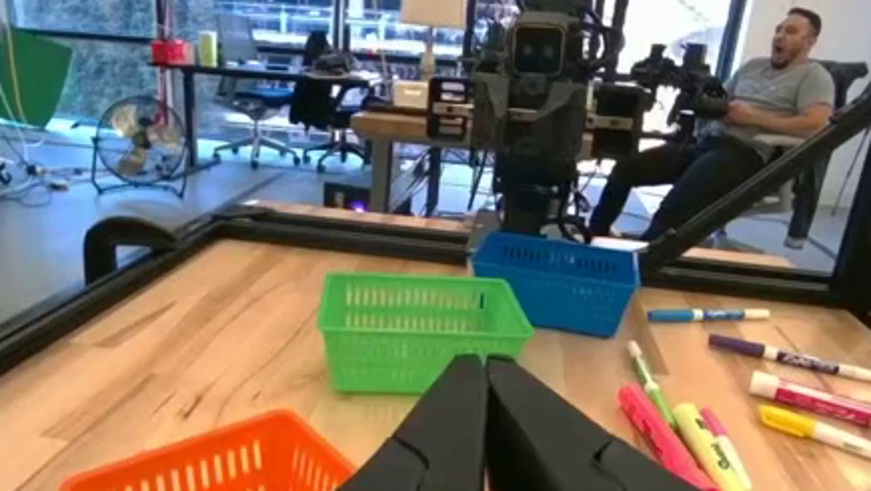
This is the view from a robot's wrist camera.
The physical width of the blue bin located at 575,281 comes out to 5.4 inches.
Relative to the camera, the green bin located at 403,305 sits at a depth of 22.1 inches.
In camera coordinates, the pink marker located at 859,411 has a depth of 18.5 inches.
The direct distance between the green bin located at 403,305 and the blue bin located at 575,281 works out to 6.1 inches.
